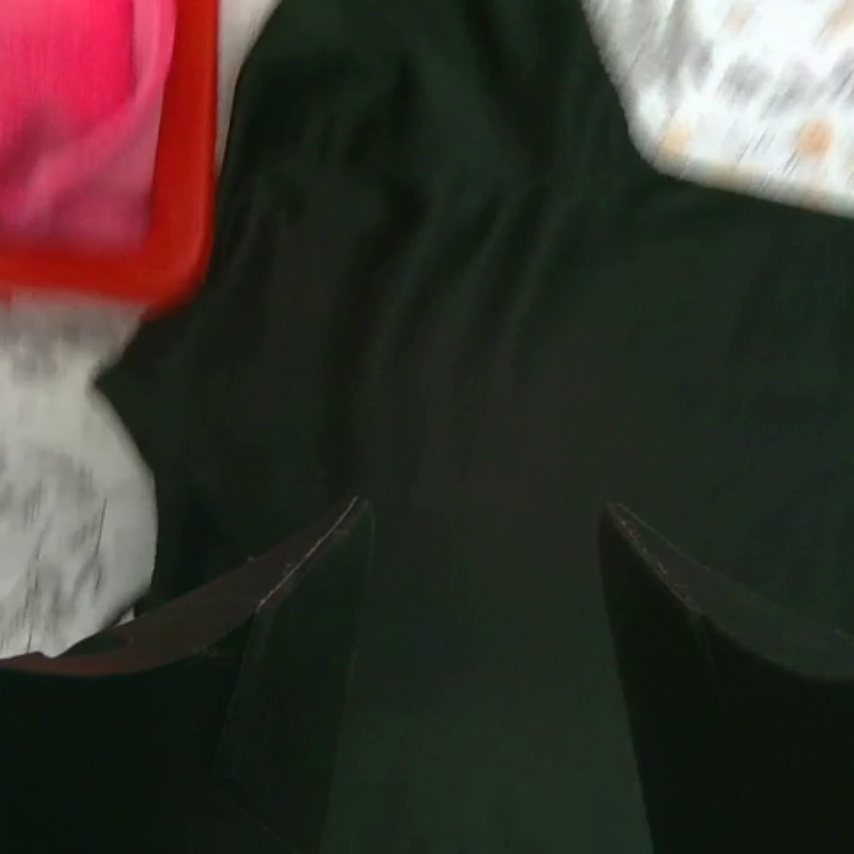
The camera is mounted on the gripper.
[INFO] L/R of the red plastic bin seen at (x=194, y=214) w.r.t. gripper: left
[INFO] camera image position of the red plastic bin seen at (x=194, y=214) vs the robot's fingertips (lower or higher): higher
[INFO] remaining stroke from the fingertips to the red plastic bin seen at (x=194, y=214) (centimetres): 9
